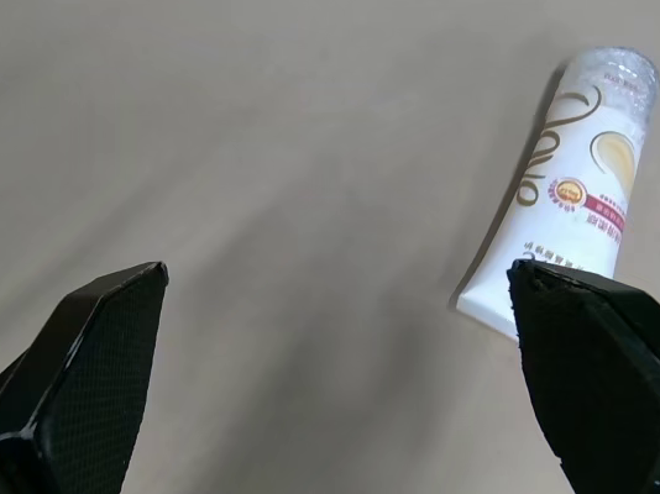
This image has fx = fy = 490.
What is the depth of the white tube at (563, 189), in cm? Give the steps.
Actual span ≈ 4.6 cm
Endpoints: (526, 171), (624, 218)
Span in the image = sqrt((624 - 526)^2 + (218 - 171)^2) = 109 px
Distance = focal length * actual span / span in the image = 490 * 4.6 / 109 = 20.7 cm
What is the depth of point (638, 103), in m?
0.236
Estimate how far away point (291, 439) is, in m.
0.158
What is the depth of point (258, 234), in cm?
19.8
